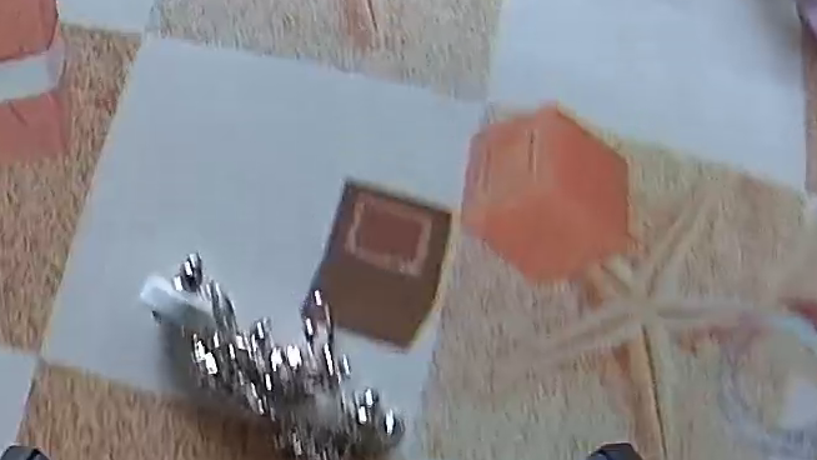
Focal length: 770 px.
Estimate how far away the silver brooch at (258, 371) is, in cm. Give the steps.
Physical span: about 2.3 cm
Edges: (215, 399), (332, 323)
Apparent span = sqrt((332 - 215)^2 + (399 - 323)^2) = 140 px
Distance from the camera = focal length * physical span / apparent span = 770 * 2.3 / 140 = 12.6 cm
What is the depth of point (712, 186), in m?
0.129
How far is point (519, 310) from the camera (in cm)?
12.6
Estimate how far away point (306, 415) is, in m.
0.123
